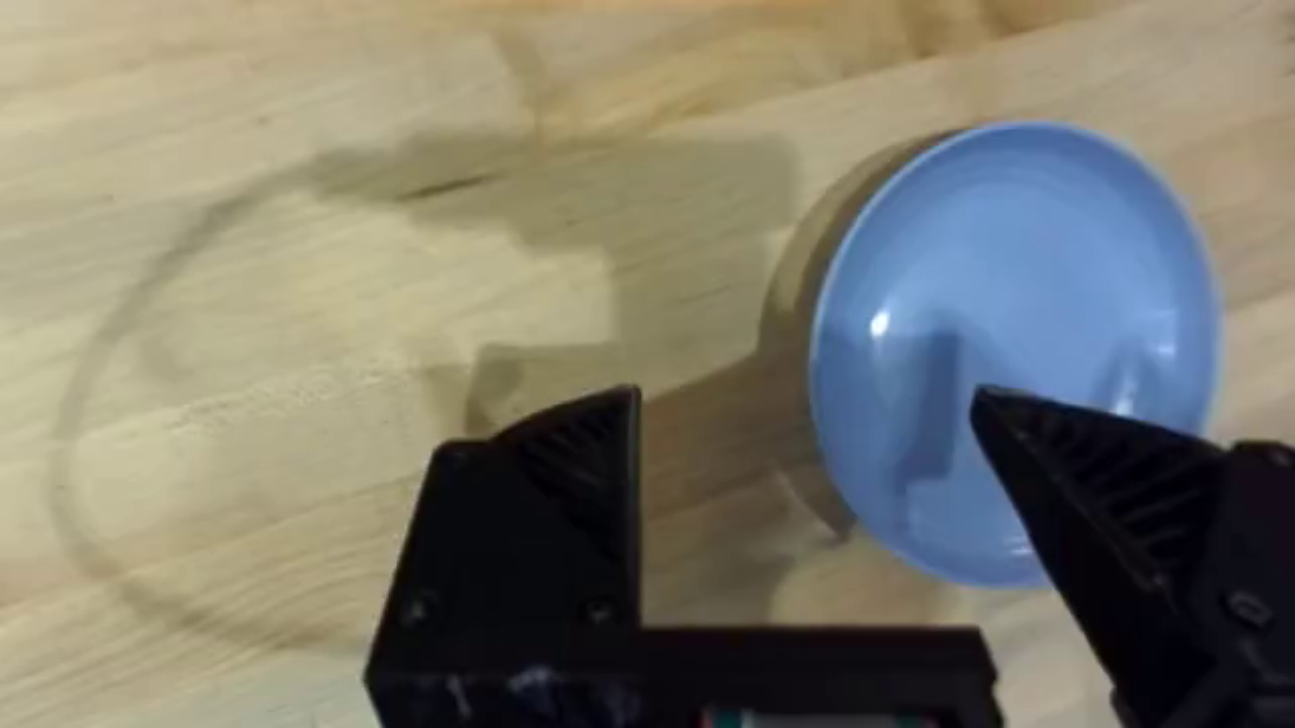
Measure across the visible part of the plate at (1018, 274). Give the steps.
Actual size: about 17.2 cm
Edge pixels: (848, 501), (1164, 185)
Size in pixels = sqrt((1164 - 848)^2 + (501 - 185)^2) = 447 px
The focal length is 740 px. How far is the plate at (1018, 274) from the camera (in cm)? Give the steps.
Distance = focal length * actual size / size in pixels = 740 * 17.2 / 447 = 28.5 cm
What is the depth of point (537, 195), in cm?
25.8
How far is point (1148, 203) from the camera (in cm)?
28.6
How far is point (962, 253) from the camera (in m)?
0.287
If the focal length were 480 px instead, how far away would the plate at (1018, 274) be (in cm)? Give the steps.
Distance = focal length * actual size / size in pixels = 480 * 17.2 / 447 = 18.5 cm
